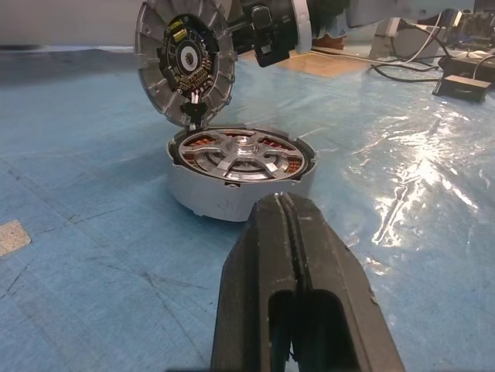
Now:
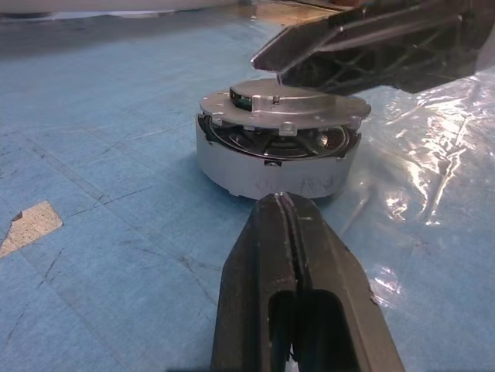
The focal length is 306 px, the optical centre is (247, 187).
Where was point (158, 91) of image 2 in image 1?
[138, 120]
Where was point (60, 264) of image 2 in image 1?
[25, 279]
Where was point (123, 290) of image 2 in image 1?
[84, 302]
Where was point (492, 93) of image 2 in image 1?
[450, 128]
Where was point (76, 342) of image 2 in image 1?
[32, 351]
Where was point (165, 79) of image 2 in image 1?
[145, 109]
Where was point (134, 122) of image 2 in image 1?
[111, 148]
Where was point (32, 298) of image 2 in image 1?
out of view
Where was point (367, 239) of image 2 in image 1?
hidden
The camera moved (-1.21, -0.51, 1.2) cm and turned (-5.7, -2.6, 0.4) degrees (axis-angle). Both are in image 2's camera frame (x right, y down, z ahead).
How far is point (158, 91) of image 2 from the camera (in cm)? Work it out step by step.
In image 1: (138, 120)
Lens distortion: small
With the camera's turn undone = (138, 120) rotated by (5.7, 2.6, -0.4) degrees = (150, 89)
Shift in x = 150 - 158 = -8 px, too small to triangulate
Depth: about 28.9 cm
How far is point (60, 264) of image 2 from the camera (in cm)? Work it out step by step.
In image 1: (25, 279)
Lens distortion: too large to triangulate
Depth: about 12.5 cm
